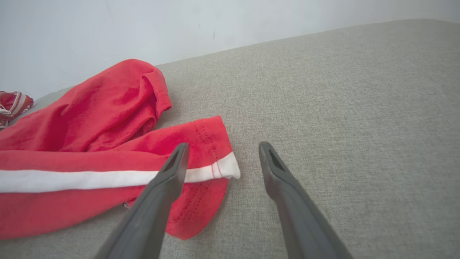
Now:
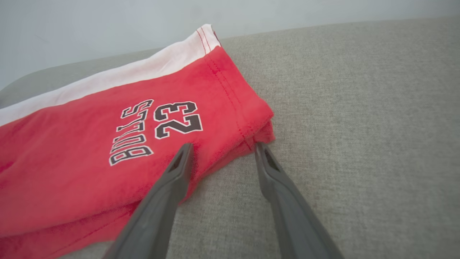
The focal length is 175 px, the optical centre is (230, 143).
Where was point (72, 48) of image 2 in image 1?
[82, 67]
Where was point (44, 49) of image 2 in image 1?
[57, 68]
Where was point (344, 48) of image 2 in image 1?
[253, 47]
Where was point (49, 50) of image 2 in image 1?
[61, 69]
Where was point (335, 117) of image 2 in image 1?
[239, 66]
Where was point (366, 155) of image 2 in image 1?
[247, 73]
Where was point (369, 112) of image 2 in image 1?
[253, 63]
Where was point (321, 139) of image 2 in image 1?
[232, 72]
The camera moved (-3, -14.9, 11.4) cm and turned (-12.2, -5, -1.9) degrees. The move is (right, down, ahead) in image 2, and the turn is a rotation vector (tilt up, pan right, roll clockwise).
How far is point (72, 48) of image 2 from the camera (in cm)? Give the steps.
Same point in image 1: (82, 67)
Lens distortion: too large to triangulate
Estimated depth ≈ 45.2 cm
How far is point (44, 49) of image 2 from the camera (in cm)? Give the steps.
Same point in image 1: (57, 68)
Lens distortion: too large to triangulate
Estimated depth ≈ 47.0 cm
